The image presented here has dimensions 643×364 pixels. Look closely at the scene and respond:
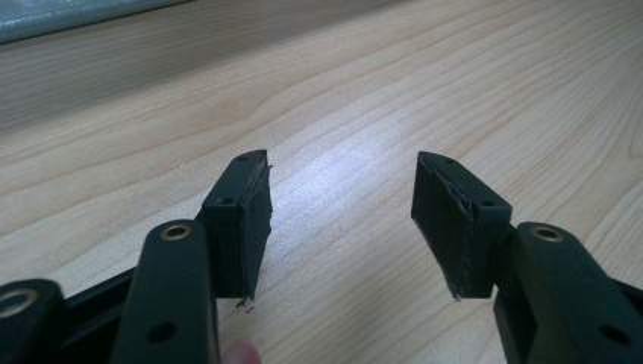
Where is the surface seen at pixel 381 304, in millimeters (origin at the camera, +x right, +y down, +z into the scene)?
(22, 45, 121)

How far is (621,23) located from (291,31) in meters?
0.28

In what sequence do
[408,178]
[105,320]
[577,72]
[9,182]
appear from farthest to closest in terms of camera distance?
[577,72] > [408,178] > [9,182] > [105,320]

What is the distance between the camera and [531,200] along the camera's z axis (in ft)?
0.52

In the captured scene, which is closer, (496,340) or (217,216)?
(217,216)

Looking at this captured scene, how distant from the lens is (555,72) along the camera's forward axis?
0.21m

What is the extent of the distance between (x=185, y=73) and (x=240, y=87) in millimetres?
25

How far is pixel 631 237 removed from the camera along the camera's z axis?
163 mm

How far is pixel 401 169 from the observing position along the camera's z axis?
0.15m

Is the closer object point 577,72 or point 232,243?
point 232,243

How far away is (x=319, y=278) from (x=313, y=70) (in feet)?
0.34

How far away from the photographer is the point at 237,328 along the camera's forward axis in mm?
107

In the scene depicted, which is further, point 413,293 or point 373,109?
point 373,109

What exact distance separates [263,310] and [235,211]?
0.05 meters

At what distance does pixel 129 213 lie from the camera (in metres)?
0.12

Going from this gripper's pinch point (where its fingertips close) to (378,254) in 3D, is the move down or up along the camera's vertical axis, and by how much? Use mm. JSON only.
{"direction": "down", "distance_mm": 33}

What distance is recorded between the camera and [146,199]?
119 millimetres

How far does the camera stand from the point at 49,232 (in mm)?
107

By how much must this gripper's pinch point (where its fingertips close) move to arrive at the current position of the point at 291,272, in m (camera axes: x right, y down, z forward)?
(-0.015, 0.037, 0.011)

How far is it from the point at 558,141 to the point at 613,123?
0.05m

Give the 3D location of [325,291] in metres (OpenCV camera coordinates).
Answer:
(0.001, 0.040, 0.118)

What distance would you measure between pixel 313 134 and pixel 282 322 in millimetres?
79

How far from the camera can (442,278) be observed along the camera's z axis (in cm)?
13.1

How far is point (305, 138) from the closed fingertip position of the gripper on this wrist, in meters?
0.04

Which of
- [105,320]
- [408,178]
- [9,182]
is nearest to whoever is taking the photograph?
[105,320]

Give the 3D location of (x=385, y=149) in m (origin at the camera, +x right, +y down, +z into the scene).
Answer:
(0.030, -0.015, 0.154)

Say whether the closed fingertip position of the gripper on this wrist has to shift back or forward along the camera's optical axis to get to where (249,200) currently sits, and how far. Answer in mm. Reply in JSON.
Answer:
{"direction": "back", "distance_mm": 28}
